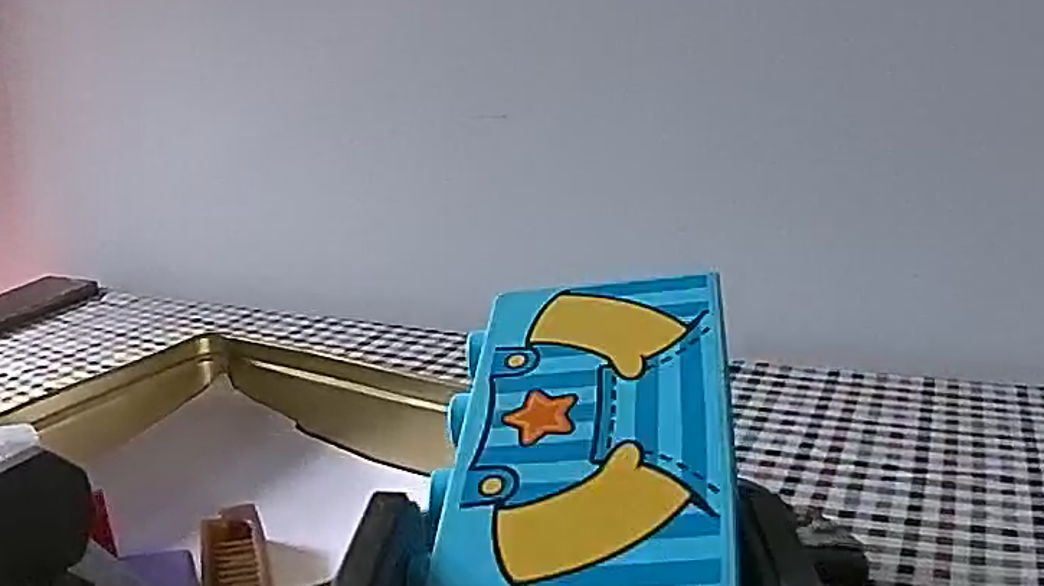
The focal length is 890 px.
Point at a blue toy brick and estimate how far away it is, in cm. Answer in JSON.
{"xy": [594, 536], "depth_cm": 10.2}
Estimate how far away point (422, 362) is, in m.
0.50
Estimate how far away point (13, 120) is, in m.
0.69
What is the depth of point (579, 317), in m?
0.14
